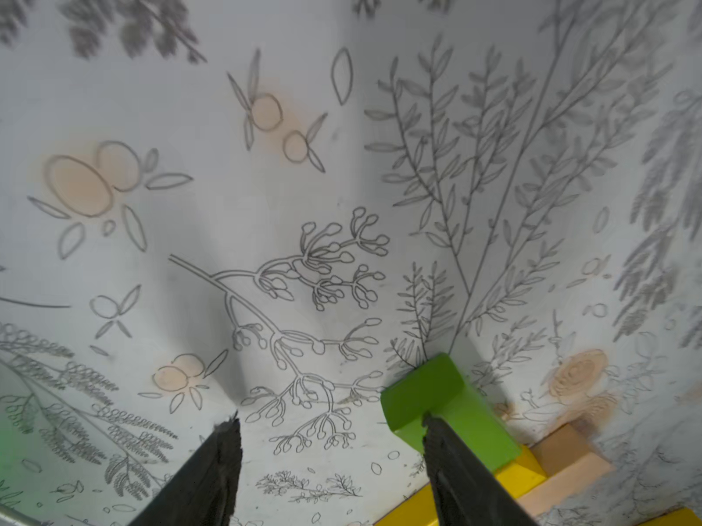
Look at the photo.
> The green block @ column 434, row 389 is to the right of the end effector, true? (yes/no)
Yes.
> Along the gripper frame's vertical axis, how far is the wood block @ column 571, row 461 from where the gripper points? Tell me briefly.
It's 5.4cm down.
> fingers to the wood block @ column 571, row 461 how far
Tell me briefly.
13.1cm.
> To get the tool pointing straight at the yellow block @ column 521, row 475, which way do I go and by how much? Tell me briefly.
9.1cm to the right and 5.7cm down in the tool frame.
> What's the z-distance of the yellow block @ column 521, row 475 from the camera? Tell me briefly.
Its depth is about 13.8cm.
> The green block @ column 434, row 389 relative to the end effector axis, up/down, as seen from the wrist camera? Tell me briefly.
It's 0.5cm up.
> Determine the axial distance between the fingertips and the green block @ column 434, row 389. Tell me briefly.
The green block @ column 434, row 389: 1.2cm.
